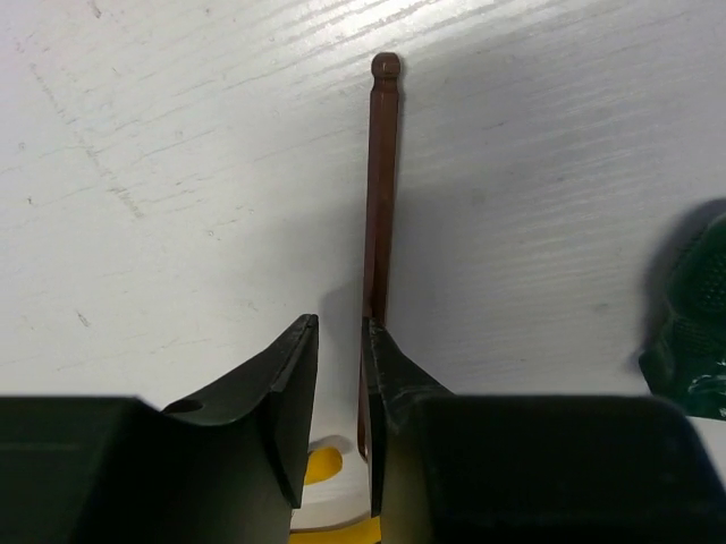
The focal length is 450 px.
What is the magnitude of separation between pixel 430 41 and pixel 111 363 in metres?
0.183

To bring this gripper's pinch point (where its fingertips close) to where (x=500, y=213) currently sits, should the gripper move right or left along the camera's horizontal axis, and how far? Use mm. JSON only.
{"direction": "right", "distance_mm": 50}

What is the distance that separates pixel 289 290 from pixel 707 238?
0.124 meters

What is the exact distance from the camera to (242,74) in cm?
13.2

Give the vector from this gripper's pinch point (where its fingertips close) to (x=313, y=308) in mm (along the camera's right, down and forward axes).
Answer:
(-10, -5, 14)

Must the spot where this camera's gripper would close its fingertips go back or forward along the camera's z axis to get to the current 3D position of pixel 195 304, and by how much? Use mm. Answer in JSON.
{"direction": "forward", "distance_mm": 24}

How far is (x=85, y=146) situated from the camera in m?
0.153

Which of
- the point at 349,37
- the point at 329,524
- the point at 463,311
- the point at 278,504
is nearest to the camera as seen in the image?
the point at 278,504

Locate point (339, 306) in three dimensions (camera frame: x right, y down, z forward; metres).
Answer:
(-0.005, 0.011, 0.161)

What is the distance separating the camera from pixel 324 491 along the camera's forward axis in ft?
0.681

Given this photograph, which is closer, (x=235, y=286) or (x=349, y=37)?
(x=349, y=37)

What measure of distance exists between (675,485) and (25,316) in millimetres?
236

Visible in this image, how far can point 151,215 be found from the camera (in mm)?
160

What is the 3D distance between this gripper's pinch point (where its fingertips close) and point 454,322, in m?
0.040

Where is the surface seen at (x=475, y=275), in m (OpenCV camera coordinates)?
(0.040, 0.000, 0.145)

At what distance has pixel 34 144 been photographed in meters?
0.156

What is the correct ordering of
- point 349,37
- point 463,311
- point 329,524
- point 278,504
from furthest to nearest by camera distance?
point 329,524 → point 463,311 → point 349,37 → point 278,504

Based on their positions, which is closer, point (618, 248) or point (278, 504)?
point (278, 504)

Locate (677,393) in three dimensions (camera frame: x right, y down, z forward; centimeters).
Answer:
(9.2, 3.3, 12.5)

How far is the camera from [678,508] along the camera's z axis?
29 millimetres

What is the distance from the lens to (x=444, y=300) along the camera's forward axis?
0.497 feet

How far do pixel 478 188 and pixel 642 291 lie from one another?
0.061m

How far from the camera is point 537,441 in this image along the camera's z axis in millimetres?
32

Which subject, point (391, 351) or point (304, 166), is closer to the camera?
point (391, 351)

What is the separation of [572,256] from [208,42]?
0.127 meters

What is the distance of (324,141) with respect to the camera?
0.444ft

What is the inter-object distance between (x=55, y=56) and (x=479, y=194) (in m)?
0.141
